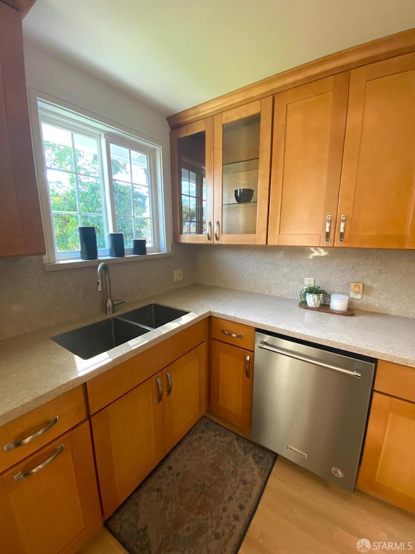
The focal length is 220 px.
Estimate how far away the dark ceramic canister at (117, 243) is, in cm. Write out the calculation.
Endpoints: (115, 232), (117, 257)
True span ≈ 17.6 cm
Span in pixels = √((117 − 115)² + (257 − 232)²) = 25 px
Depth = focal length × true span ÷ span in pixels = 220 × 17.6 ÷ 25 = 154.9 cm
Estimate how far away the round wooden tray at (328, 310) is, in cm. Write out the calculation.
Endpoints: (298, 303), (354, 313)
True span ≈ 39.2 cm
Span in pixels = √((354 − 298)² + (313 − 303)²) = 57 px
Depth = focal length × true span ÷ span in pixels = 220 × 39.2 ÷ 57 = 151.3 cm
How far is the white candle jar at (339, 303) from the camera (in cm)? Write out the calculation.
Endpoints: (329, 303), (348, 303)
True span ≈ 12.4 cm
Span in pixels = 348 − 329 = 19 px
Depth = focal length × true span ÷ span in pixels = 220 × 12.4 ÷ 19 = 143.6 cm
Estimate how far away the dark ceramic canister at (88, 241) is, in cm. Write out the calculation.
Endpoints: (86, 226), (89, 260)
True span ≈ 21.2 cm
Span in pixels = √((89 − 86)² + (260 − 226)²) = 34 px
Depth = focal length × true span ÷ span in pixels = 220 × 21.2 ÷ 34 = 137.2 cm
